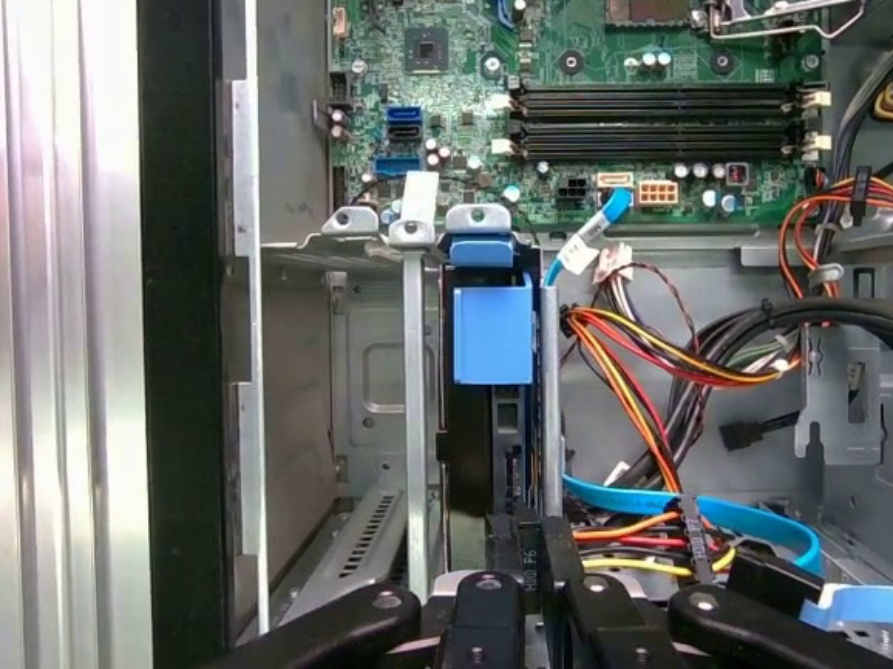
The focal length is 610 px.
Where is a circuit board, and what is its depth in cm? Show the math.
Position in the image: (424, 39)
Edge pixels: (336, 78), (821, 78)
Span in pixels = 821 − 336 = 485 px
Real span ≈ 24.0 cm
Depth = focal length × real span ÷ span in pixels = 610 × 24.0 ÷ 485 = 30.2 cm
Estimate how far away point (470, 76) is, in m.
0.304
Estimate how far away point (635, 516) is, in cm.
21.6
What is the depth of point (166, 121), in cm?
14.8
